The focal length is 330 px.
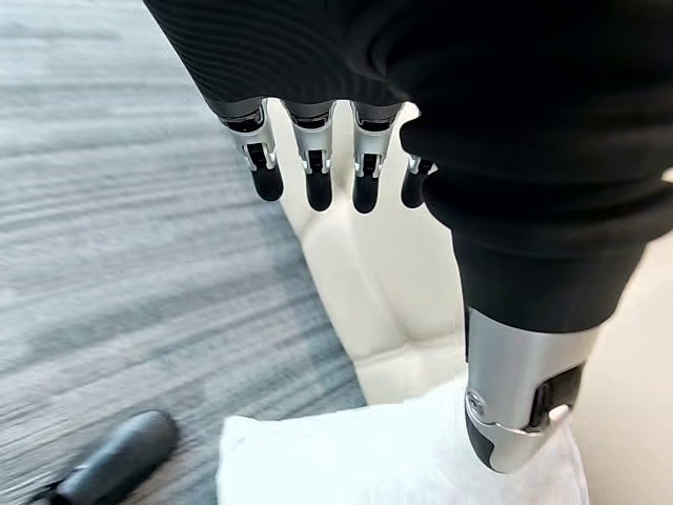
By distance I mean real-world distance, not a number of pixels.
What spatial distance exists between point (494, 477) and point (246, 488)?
0.29 m

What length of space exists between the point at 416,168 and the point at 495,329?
0.333ft

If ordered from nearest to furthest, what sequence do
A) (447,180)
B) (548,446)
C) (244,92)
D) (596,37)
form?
(596,37) → (447,180) → (244,92) → (548,446)

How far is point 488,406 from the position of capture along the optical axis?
0.08 metres

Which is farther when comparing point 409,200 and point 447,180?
point 409,200

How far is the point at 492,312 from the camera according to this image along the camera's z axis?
2.41 inches

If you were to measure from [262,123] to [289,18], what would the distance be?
8.0 cm

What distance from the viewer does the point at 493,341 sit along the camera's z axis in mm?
65

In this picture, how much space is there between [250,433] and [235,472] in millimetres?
46

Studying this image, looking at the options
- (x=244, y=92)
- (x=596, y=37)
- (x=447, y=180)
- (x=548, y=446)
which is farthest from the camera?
(x=548, y=446)

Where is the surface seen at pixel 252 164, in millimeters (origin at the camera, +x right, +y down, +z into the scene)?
(-45, -52, 159)

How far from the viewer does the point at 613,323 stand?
19.0 cm

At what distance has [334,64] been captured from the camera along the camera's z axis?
7.3 cm

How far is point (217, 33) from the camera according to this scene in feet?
0.22

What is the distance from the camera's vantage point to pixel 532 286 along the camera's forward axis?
53 millimetres

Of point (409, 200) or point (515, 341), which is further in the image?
point (409, 200)

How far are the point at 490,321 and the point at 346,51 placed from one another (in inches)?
2.30

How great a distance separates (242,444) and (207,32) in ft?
1.42

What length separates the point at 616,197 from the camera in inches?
1.72

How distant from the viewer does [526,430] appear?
0.08 metres

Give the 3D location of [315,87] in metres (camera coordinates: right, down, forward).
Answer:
(-0.007, -0.046, 0.083)

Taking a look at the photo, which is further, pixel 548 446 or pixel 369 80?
pixel 548 446

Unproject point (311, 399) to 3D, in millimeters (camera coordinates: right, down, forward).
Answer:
(-49, 187, 475)
